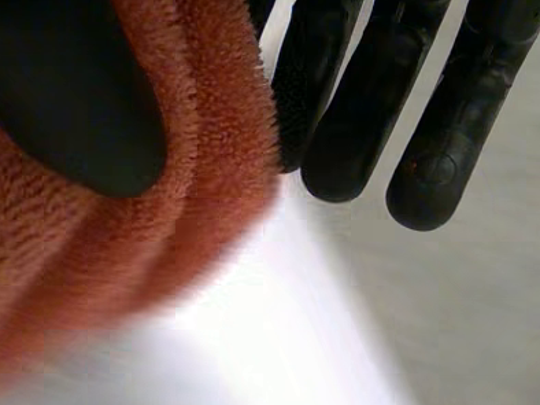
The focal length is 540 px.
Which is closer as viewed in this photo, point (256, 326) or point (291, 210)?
point (256, 326)

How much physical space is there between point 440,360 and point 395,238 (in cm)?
13.9

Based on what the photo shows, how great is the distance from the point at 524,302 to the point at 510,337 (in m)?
0.033

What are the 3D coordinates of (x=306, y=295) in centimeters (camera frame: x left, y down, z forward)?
(-3.2, 8.3, 48.1)

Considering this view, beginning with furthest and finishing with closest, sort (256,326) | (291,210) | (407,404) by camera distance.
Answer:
(291,210)
(407,404)
(256,326)

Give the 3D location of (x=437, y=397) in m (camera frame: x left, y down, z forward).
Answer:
(-0.153, 0.178, 0.492)

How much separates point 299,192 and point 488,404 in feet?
1.082

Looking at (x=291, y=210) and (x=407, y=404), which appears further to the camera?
(x=291, y=210)

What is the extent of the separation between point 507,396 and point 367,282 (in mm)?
177

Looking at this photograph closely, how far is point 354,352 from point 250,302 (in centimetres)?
17.4

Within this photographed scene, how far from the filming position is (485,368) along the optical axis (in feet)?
1.570

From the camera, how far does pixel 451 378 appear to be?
492 millimetres

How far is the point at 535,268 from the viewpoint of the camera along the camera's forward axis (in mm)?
491

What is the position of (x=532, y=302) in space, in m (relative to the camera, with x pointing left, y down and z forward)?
(-0.233, 0.089, 0.481)

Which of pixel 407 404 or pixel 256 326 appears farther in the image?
pixel 407 404

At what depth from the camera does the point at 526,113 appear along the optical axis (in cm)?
56.0

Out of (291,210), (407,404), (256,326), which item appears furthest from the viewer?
(291,210)

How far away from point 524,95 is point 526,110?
0.065 ft

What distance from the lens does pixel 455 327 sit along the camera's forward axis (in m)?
0.510

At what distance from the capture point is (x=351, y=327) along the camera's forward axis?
1.791 feet

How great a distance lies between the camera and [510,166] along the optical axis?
1.792 ft

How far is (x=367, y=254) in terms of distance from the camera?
0.598 m

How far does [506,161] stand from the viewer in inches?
21.70
